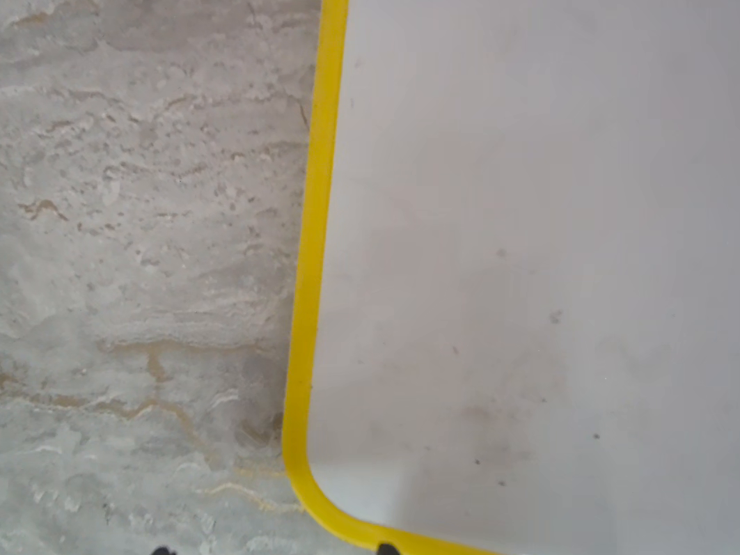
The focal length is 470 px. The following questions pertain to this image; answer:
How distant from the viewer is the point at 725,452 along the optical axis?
0.104 metres

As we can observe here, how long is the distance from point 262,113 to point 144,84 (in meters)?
0.034

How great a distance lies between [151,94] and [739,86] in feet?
0.407

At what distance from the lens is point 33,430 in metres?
0.119

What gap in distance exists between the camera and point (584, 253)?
10.6 cm

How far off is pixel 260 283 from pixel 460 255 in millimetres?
47

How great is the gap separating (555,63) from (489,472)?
81 millimetres

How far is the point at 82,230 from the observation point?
0.383 feet

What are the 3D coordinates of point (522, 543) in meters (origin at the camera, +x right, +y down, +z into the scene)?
(0.033, 0.055, 0.109)

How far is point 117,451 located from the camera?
0.385ft

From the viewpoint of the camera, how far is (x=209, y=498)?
11.6 cm

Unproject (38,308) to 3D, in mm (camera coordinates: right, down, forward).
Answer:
(-95, 8, 118)

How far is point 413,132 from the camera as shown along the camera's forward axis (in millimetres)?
109

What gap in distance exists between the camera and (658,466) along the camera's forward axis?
0.105 meters

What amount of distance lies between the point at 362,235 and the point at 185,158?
49mm

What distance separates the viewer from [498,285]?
10.7 centimetres

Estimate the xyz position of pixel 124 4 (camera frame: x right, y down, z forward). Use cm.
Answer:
(-6.4, -6.6, 11.5)

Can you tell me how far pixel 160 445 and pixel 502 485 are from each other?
0.281 ft
